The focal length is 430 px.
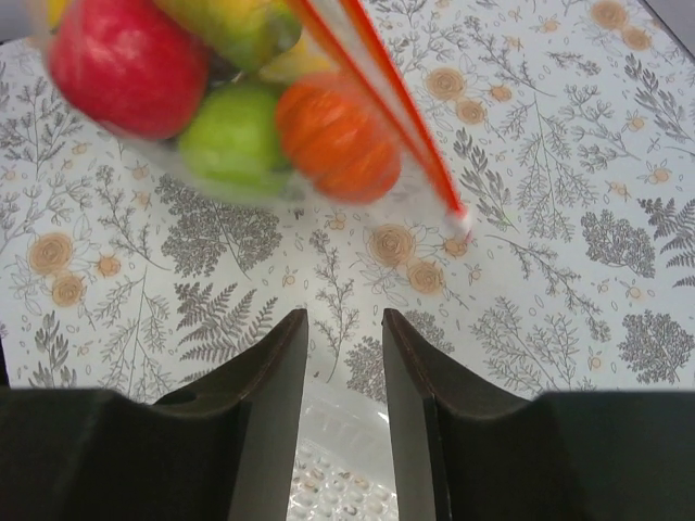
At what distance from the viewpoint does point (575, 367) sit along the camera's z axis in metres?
0.341

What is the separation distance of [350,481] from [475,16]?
1.541 feet

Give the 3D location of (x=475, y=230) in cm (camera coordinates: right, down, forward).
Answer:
(11.3, -3.1, 37.8)

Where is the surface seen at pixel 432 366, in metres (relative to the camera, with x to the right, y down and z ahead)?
(0.018, 0.022, 0.093)

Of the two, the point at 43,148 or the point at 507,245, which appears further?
the point at 43,148

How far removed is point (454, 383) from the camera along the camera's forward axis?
83 millimetres

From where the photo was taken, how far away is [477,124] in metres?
0.412

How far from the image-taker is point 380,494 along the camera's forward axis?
315mm

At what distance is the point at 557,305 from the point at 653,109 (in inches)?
9.17

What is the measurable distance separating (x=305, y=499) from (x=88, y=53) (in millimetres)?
314

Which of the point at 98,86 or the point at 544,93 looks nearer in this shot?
the point at 98,86

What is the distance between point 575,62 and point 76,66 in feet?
1.460

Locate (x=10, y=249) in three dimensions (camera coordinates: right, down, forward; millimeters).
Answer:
(-304, -15, 379)

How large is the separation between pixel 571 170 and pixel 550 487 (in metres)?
0.422

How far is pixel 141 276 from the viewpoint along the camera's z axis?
370 mm

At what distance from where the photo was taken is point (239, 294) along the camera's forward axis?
363 mm

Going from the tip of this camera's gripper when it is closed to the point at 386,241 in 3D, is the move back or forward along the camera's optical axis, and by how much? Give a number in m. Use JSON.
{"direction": "forward", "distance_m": 0.227}

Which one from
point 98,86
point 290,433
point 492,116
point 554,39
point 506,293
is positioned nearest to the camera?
point 290,433

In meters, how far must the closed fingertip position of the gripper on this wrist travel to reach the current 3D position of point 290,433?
0.046

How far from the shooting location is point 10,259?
14.80 inches

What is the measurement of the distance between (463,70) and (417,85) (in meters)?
0.051

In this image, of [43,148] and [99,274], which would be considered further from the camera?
[43,148]

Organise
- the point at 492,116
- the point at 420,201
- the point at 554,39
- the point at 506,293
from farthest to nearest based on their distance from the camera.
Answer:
1. the point at 554,39
2. the point at 492,116
3. the point at 420,201
4. the point at 506,293

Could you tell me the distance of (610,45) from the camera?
440mm

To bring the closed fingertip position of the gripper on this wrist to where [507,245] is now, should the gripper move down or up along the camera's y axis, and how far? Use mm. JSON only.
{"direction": "up", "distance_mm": 36}

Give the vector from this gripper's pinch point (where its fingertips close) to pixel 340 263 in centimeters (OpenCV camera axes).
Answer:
(-0.5, -2.1, 22.1)

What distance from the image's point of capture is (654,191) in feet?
1.273
